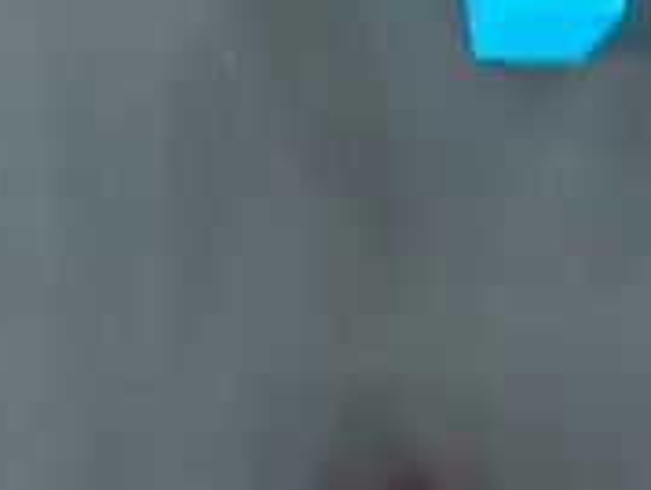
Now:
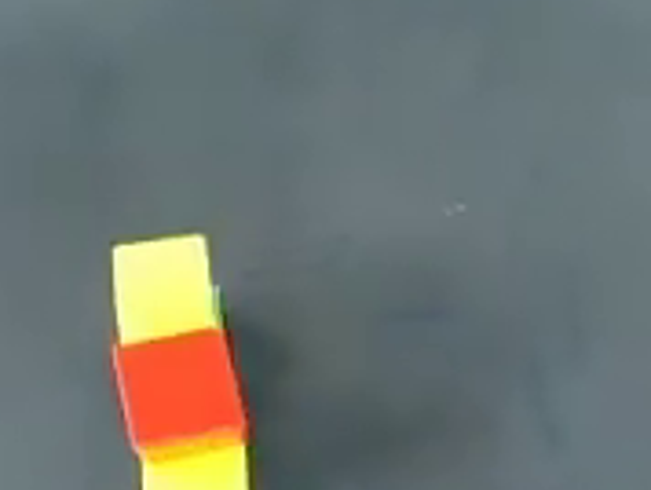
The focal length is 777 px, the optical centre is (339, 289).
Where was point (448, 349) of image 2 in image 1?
out of view
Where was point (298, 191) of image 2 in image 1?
out of view
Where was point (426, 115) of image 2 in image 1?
out of view
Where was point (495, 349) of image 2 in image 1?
out of view
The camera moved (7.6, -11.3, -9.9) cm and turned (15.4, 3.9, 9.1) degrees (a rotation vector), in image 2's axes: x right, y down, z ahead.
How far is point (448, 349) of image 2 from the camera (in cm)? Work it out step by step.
In image 1: out of view, so can't triangulate
Depth ≈ 33.8 cm
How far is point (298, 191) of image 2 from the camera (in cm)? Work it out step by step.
In image 1: out of view, so can't triangulate
Depth ≈ 36.5 cm
